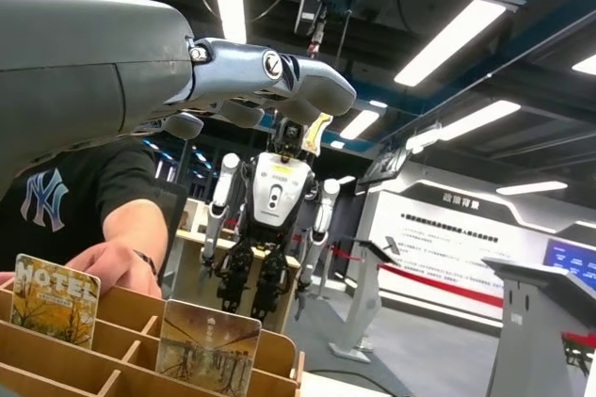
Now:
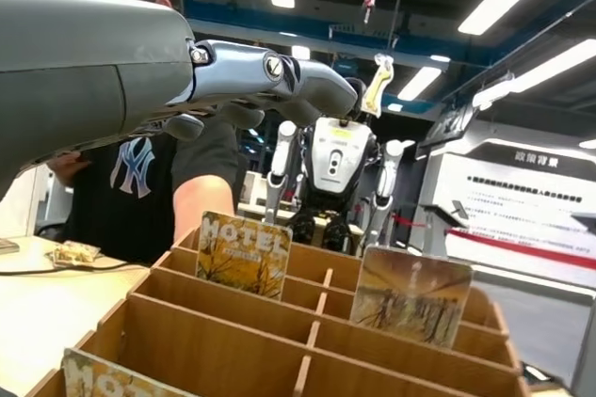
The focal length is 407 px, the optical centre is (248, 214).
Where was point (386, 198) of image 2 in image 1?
[322, 234]
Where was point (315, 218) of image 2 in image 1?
[254, 250]
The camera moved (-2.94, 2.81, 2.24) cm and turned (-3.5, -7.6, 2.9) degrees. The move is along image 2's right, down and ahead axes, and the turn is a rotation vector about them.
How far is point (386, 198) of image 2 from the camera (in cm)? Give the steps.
Match in image 1: (322, 234)
Lens distortion: small
With the camera's turn undone = (322, 234) rotated by (3.5, 7.6, -2.9) degrees = (380, 204)
Parallax in x = 380 - 386 = -6 px, too small to triangulate
Depth by eye ≈ 207.0 cm
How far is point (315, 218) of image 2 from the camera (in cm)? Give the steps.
Match in image 1: (254, 250)
Lens distortion: small
With the camera's turn undone = (254, 250) rotated by (3.5, 7.6, -2.9) degrees = (310, 224)
Parallax in y = 224 - 218 = 6 px, too small to triangulate
Depth by eye ≈ 224.3 cm
